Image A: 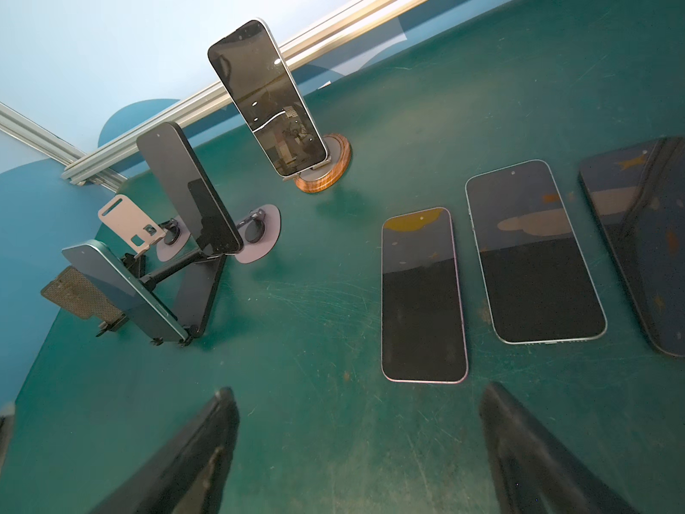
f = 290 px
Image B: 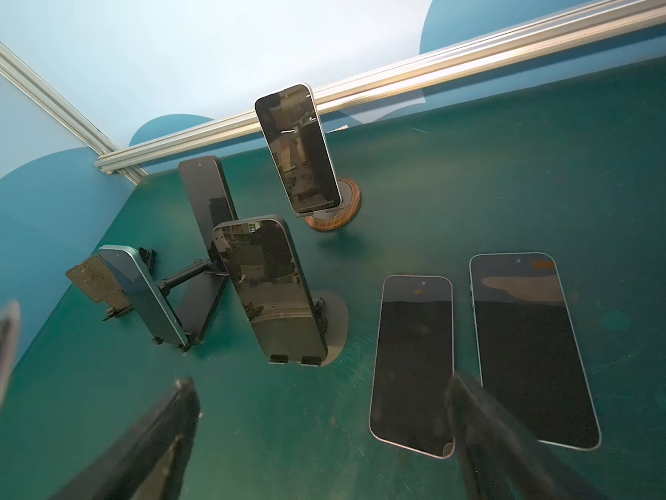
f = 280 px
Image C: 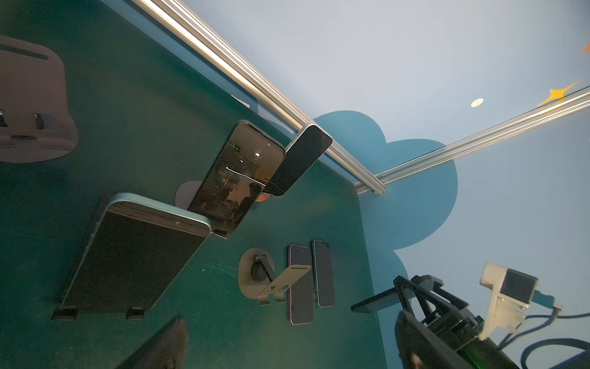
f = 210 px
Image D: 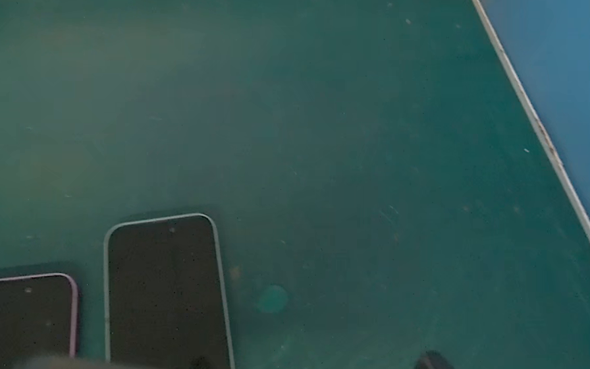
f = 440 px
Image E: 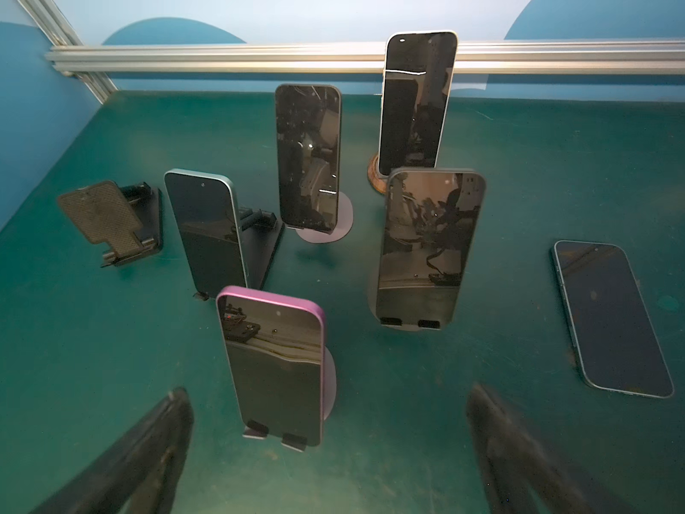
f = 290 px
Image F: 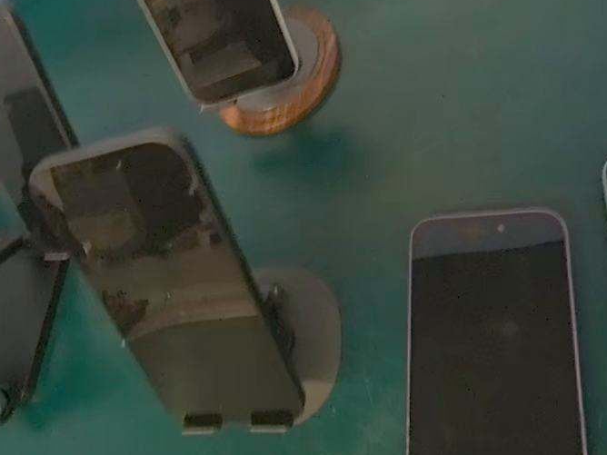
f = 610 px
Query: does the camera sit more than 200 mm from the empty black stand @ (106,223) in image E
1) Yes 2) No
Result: 1
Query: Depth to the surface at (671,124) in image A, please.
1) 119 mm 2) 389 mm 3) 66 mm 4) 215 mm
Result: 4
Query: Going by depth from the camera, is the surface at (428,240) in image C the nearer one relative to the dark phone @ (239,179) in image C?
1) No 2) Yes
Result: 1
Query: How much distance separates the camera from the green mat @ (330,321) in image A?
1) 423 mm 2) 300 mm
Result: 2
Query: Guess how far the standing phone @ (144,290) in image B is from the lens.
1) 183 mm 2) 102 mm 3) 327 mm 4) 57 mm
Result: 3
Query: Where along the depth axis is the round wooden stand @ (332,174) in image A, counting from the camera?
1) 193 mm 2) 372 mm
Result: 2
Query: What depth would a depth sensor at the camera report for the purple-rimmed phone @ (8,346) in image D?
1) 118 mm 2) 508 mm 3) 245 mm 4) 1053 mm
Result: 3
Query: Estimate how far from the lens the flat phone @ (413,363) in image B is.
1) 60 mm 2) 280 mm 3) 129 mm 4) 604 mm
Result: 2
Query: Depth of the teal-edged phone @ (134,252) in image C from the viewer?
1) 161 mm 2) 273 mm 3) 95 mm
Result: 1
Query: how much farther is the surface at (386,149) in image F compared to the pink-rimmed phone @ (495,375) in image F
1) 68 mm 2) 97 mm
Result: 1
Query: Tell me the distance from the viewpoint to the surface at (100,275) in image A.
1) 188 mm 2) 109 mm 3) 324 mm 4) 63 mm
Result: 3
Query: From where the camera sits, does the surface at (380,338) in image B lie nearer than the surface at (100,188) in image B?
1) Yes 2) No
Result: 1
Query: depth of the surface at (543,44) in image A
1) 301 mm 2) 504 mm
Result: 1
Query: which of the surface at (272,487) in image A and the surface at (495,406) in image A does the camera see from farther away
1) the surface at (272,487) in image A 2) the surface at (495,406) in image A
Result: 1
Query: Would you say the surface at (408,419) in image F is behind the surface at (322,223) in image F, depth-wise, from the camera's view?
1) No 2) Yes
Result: 1
